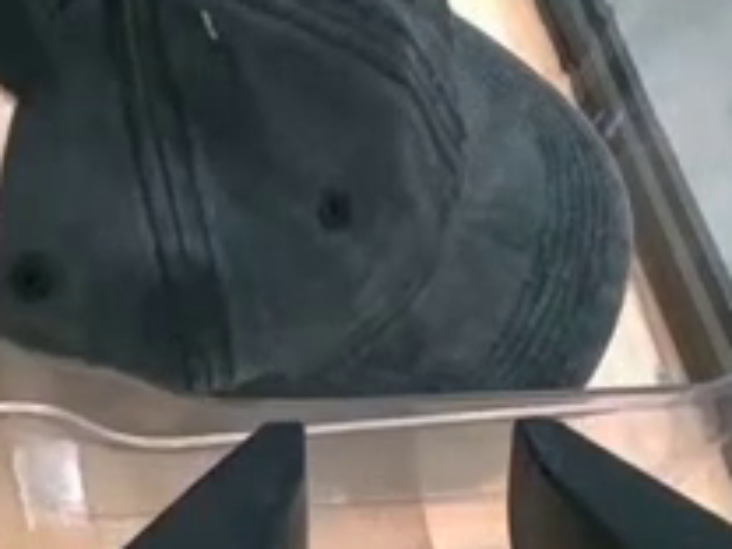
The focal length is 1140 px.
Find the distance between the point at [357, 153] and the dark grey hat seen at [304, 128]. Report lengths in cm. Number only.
1.3
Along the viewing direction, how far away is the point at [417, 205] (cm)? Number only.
25.0
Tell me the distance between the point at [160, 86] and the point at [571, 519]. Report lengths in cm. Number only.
16.4
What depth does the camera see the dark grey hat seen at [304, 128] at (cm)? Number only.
23.6
